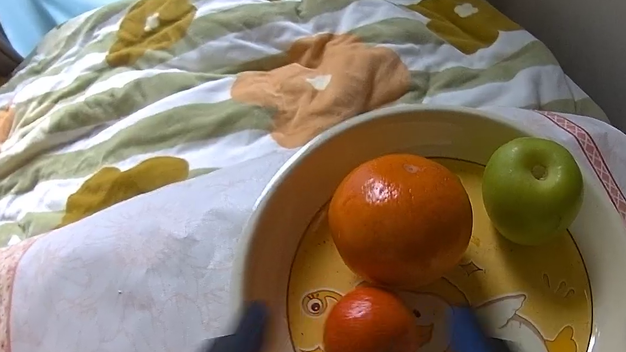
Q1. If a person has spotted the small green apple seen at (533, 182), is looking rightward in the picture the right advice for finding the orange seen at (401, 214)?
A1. no

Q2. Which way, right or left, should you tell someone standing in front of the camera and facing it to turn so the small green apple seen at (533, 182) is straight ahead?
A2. left

